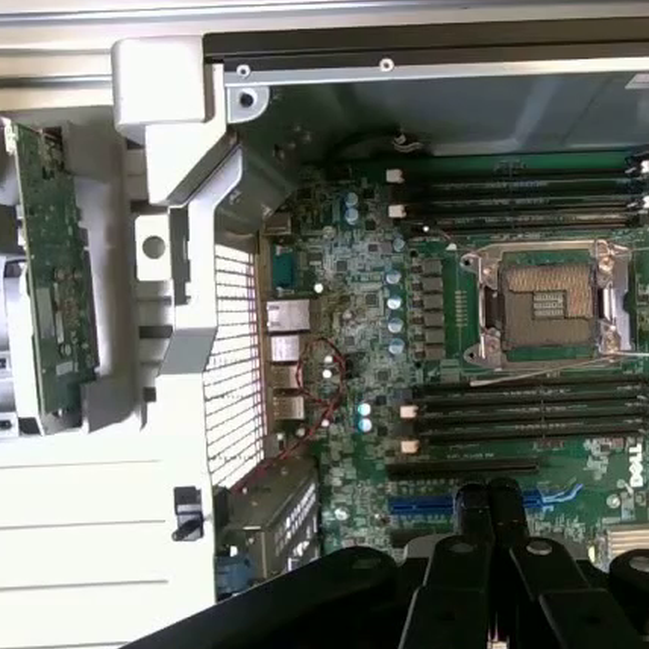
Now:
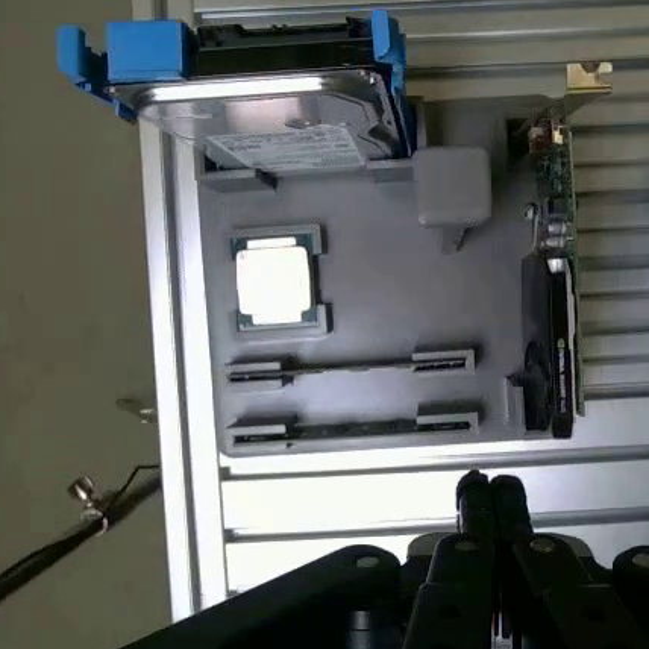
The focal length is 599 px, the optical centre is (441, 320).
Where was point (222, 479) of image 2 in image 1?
out of view
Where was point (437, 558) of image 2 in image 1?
on the gripper
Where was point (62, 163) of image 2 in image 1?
out of view
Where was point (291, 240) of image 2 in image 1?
out of view
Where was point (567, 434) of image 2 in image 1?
[32, 432]
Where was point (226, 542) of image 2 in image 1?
out of view
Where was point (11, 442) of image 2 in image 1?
out of view
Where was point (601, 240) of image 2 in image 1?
hidden
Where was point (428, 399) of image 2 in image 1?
out of view
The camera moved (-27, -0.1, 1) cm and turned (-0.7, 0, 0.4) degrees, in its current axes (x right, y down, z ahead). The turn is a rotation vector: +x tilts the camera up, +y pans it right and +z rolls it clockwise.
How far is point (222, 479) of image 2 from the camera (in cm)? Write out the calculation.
In image 1: out of view, so can't triangulate
Depth by eye ≈ 37.1 cm
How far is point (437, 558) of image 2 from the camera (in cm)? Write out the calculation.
In image 1: it moves with the camera, so can't triangulate
Depth by eye ≈ 10.3 cm
